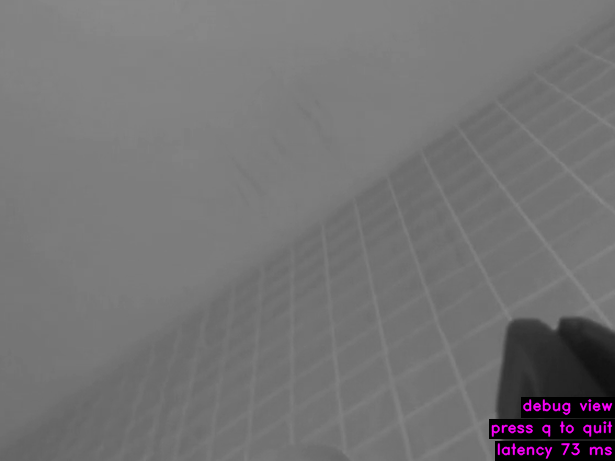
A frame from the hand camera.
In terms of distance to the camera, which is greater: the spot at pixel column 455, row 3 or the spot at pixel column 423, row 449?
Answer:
spot at pixel column 455, row 3
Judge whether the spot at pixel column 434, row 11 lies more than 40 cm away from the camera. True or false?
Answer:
true
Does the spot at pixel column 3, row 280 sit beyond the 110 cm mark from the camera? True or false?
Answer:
false
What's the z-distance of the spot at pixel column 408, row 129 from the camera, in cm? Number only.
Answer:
74.4
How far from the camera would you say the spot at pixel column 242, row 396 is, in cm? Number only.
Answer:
62.0
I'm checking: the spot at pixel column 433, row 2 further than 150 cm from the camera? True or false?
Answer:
false
